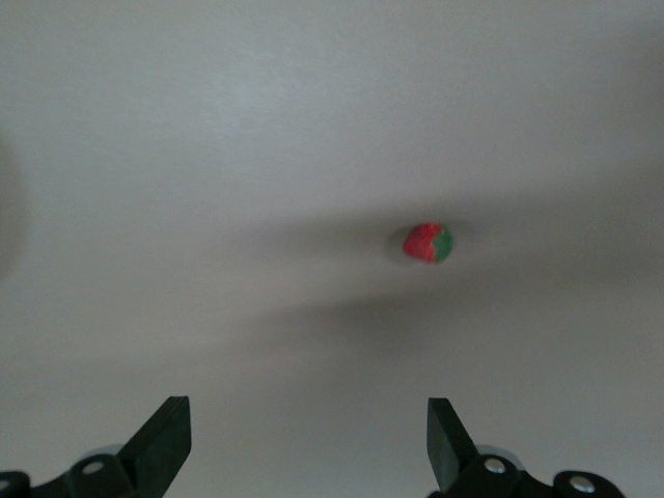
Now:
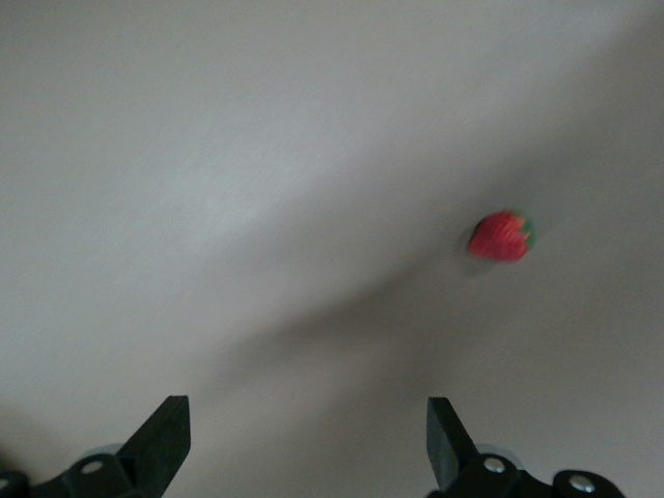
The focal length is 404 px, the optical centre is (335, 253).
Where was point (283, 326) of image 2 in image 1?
[227, 136]
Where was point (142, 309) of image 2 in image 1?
[118, 74]
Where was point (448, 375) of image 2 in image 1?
[342, 233]
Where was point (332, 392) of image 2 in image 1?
[246, 208]
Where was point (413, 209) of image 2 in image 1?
[366, 84]
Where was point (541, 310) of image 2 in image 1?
[434, 212]
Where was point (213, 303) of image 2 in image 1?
[178, 93]
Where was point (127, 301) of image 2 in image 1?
[108, 61]
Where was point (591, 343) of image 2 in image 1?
[462, 256]
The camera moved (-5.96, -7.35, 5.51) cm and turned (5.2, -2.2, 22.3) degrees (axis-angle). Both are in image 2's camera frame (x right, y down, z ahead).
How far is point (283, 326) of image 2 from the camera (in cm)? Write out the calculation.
In image 1: (227, 136)
Lens distortion: small
Corrected for the turn = (227, 136) rotated by (-5.2, 2.2, -22.3) degrees = (217, 220)
Shift in y = 220 − 326 = -106 px
Pixels from centre = 220 − 253 = -33 px
Depth = (focal length × move down − pixels from centre × move ahead) / shift = (404 × (-7.35) − (-33) × 5.51) / (-106) = (-2969.4 − (-181.83)) / (-106) = -2787.57 / (-106) = 26.3 cm
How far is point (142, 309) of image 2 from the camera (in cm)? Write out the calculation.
In image 1: (118, 74)
Lens distortion: small
Corrected for the turn = (118, 74) rotated by (-5.2, 2.2, -22.3) degrees = (100, 206)
Shift in y = 206 − 309 = -103 px
Pixels from centre = 206 − 253 = -47 px
Depth = (focal length × move down − pixels from centre × move ahead) / shift = (404 × (-7.35) − (-47) × 5.51) / (-103) = (-2969.4 − (-258.97)) / (-103) = -2710.43 / (-103) = 26.3 cm
